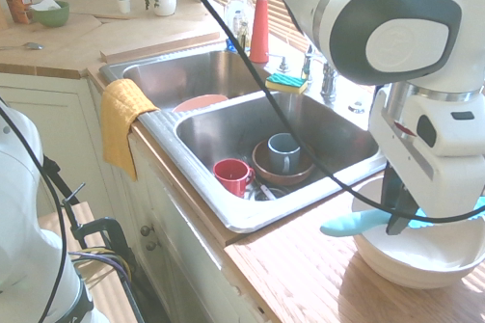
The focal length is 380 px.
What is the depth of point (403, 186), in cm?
45.6
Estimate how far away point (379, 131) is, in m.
0.498
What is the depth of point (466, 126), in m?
0.346
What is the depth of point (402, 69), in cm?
31.9
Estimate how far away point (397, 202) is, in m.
0.473
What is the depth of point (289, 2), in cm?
40.1
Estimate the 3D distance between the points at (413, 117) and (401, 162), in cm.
8.1
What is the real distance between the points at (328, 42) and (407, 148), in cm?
17.4
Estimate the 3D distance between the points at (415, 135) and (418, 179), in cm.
4.8
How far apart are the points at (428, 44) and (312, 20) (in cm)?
10.7
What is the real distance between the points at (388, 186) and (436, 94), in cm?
16.6
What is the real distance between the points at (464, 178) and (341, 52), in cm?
16.6
